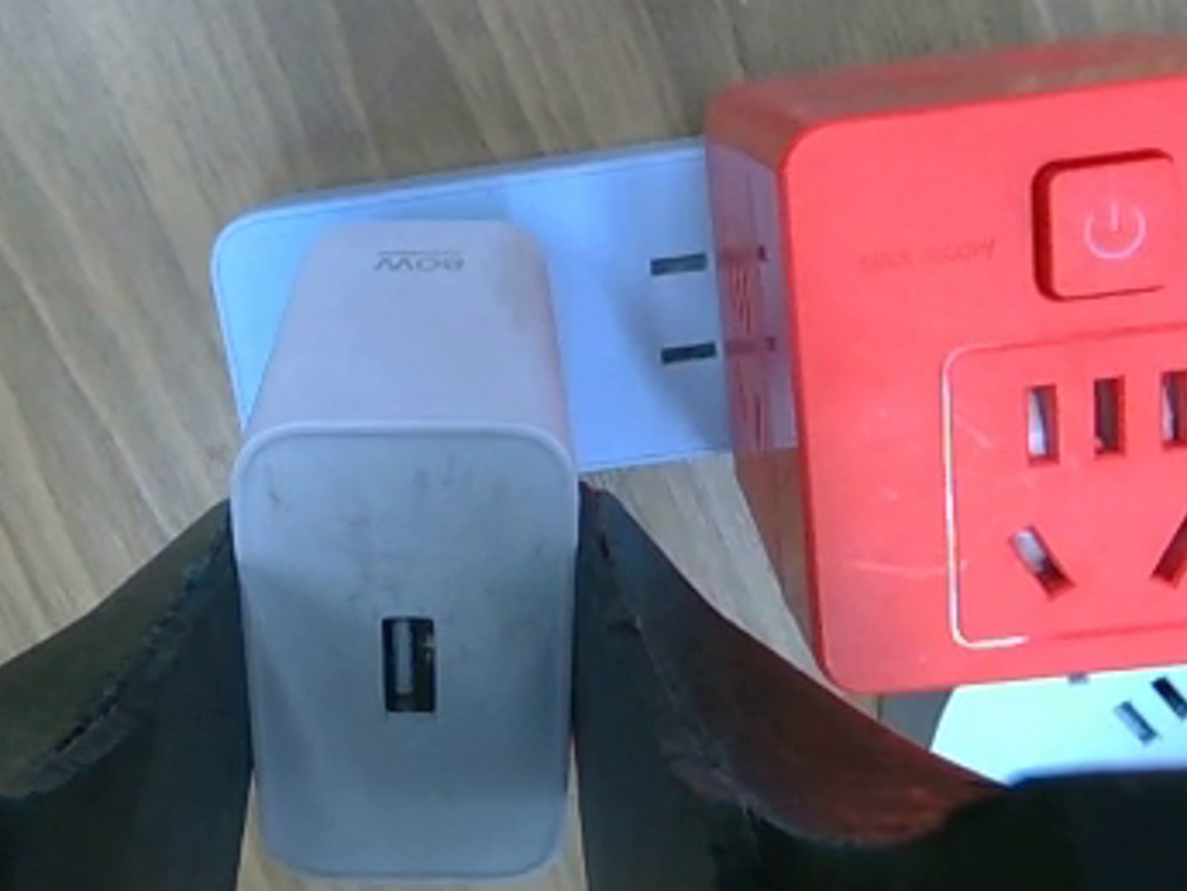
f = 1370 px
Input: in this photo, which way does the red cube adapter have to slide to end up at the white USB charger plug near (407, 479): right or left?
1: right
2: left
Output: 2: left
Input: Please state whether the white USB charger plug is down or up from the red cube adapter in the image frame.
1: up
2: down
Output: 2: down
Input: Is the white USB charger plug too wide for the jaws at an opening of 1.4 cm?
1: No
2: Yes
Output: 2: Yes
